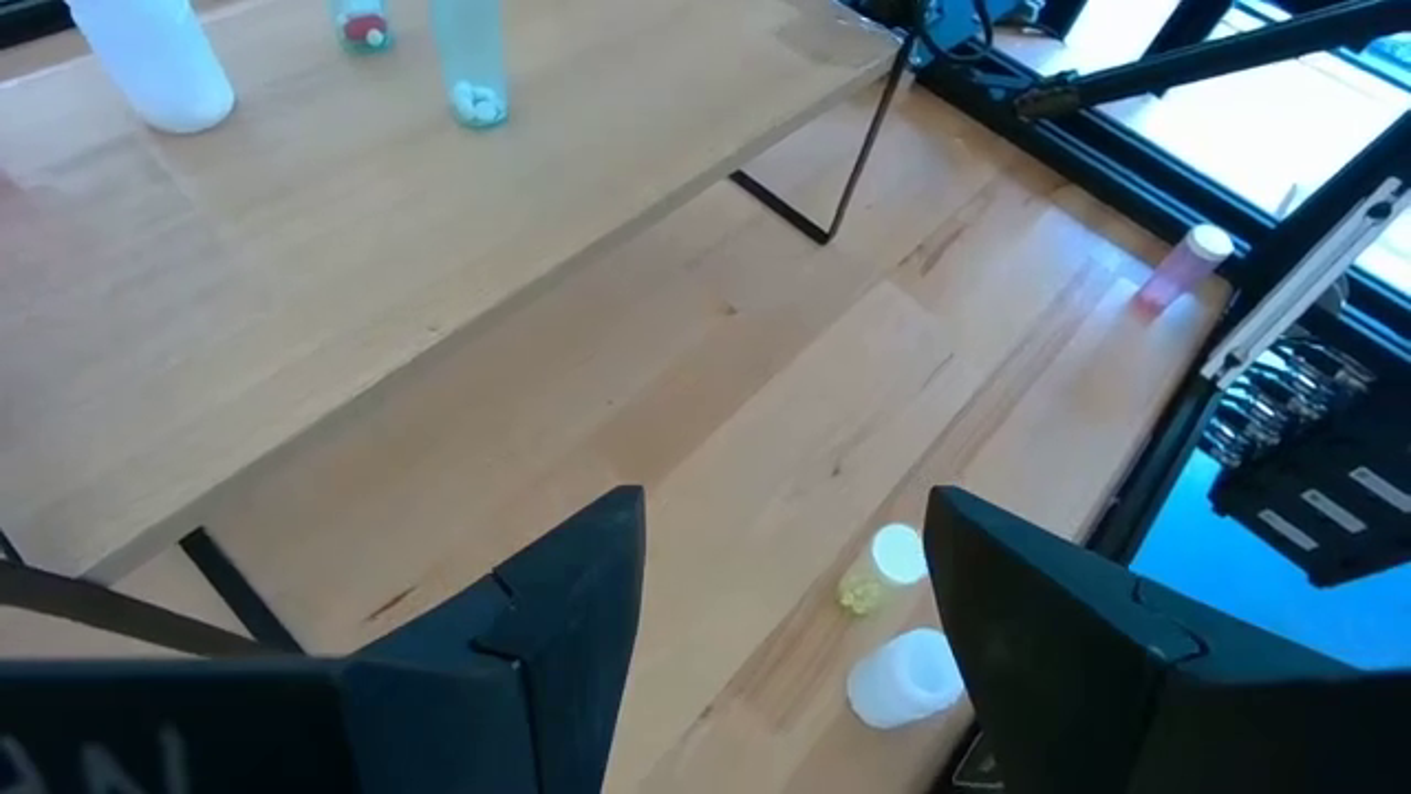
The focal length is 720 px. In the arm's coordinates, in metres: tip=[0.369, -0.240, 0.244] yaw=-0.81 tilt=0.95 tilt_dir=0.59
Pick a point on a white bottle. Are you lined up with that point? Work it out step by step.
White bottle: at (144, 34)
Going straight down, the gripper lands at: (609, 752)
Error right in the image ≈ -0.187 m
Error up in the image ≈ 0.186 m
Image right, in the arm's axes = (cos(yaw), sin(yaw)) = (cos(-0.81), sin(-0.81)) = (0.689, -0.724)
Image up, in the arm's axes = (-sin(yaw), cos(yaw)) = (0.724, 0.689)
Move = error right · image right + error up · image up = -0.187 · (0.689, -0.724) + 0.186 · (0.724, 0.689) = (0.006, 0.264) m
Goal = tip + move = (0.369, -0.240) + (0.006, 0.264) = (0.375, 0.024) m
Length of the move = √(0.006² + 0.264²) = 0.264 m
Lined up (within 0.02 m)? 0.264 ≥ 0.02, so no
